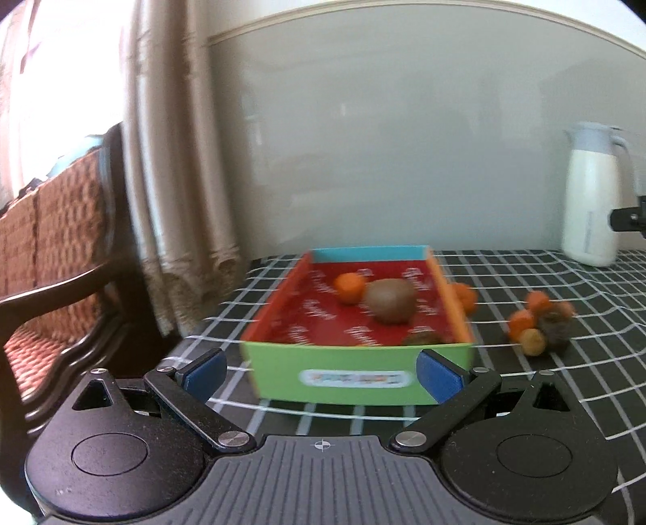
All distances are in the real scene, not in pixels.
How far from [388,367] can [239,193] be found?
1.847 feet

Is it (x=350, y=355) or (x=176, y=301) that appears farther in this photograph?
(x=176, y=301)

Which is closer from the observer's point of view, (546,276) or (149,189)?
(546,276)

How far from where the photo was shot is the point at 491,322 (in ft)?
1.01

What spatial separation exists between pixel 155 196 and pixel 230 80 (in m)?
0.32

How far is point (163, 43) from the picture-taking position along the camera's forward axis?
0.42 meters

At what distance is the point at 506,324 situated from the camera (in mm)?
298

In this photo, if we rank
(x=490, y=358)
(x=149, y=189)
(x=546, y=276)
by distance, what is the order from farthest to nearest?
(x=149, y=189)
(x=546, y=276)
(x=490, y=358)

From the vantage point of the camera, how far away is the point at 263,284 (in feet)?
1.59

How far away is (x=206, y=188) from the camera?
0.58 metres

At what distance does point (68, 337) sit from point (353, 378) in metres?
0.92

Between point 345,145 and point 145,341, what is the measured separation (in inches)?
25.20

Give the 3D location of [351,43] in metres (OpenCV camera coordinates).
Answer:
(0.058, -0.479, 0.474)

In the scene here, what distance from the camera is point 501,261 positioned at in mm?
470

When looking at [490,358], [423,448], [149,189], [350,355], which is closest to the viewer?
[423,448]

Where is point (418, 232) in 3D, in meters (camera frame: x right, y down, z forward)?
(0.191, -0.092, 0.583)

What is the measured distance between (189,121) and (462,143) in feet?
1.83

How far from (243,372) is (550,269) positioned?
50.0 cm

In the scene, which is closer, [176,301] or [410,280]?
[410,280]

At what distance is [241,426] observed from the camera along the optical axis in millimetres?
210

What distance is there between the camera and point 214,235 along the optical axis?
61.4 centimetres

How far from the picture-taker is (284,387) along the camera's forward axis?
0.739ft

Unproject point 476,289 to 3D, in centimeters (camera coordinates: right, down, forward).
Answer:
(21.7, 1.6, 38.9)
